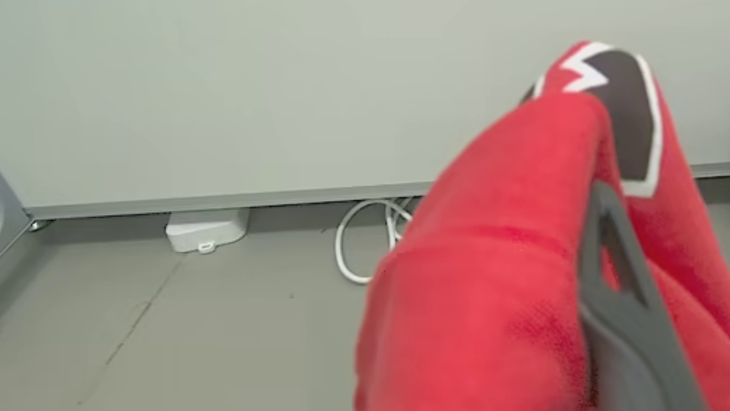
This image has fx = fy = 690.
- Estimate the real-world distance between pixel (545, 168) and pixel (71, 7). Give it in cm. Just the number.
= 82.6
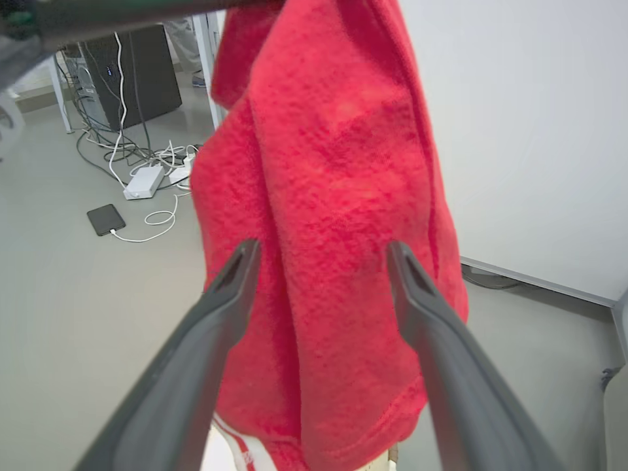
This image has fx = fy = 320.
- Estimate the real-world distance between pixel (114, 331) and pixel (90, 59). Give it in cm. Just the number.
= 141.4
